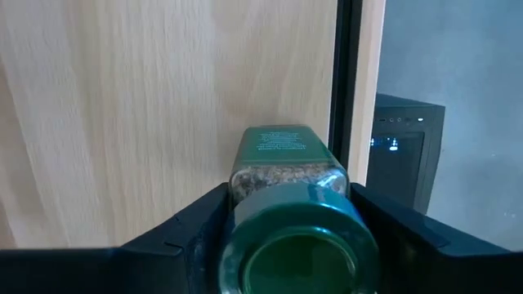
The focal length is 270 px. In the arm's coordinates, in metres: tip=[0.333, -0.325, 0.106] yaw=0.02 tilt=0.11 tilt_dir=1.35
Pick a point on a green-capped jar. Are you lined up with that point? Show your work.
Green-capped jar: pixel (291, 207)
Going straight down, the gripper lands at: (292, 192)
Gap right in the picture ≈ -0.005 m
Gap up in the picture ≈ 0.014 m, after correcting for the viewing angle (in raw pixels, the point is below the landing spot)
Picture right, in the arm's axes = (cos(yaw), sin(yaw)) = (cos(0.02), sin(0.02)) = (1.000, 0.020)
Picture up, in the arm's axes = (-sin(yaw), cos(yaw)) = (-0.020, 1.000)
Move = gap right × picture right + gap up × picture up = -0.005 × (1.000, 0.020) + 0.014 × (-0.020, 1.000) = (-0.005, 0.014) m
Target = tip + move = (0.333, -0.325) + (-0.005, 0.014) = (0.328, -0.311) m
Distance to move = √((-0.005)² + 0.014²) = 0.015 m
Lined up (within 0.02 m)? 0.015 < 0.02, so yes
